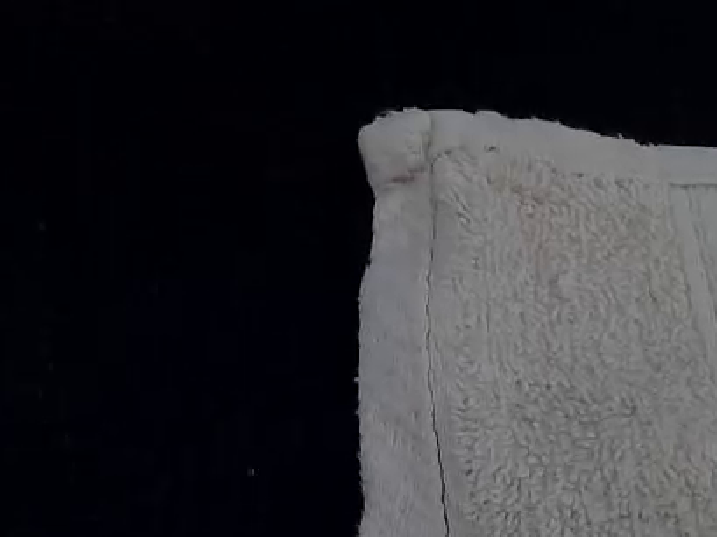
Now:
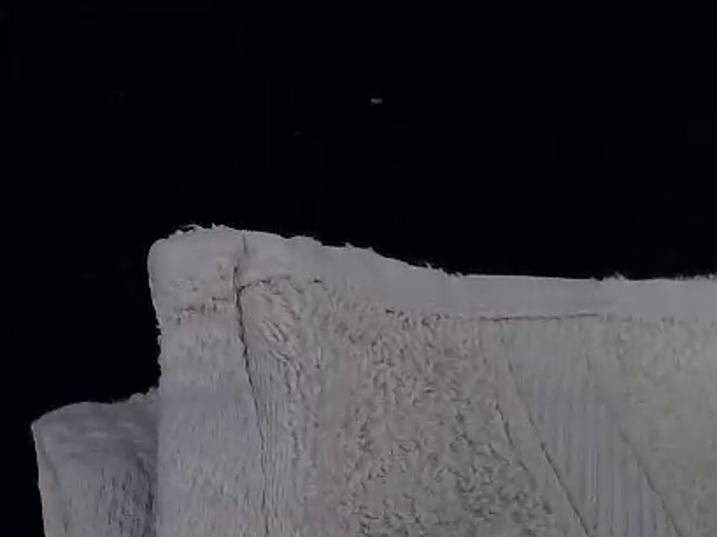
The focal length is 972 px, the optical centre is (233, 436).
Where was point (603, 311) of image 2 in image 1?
out of view
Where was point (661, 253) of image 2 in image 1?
out of view
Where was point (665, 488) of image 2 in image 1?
out of view
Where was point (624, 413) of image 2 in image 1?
out of view
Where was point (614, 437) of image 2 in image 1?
out of view
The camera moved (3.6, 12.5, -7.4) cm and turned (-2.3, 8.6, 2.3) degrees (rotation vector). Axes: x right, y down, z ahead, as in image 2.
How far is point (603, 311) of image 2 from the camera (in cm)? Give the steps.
Same point in image 1: out of view, so can't triangulate
Depth by eye ≈ 16.5 cm
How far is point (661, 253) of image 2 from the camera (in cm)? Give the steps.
Same point in image 1: out of view, so can't triangulate
Depth by eye ≈ 19.7 cm
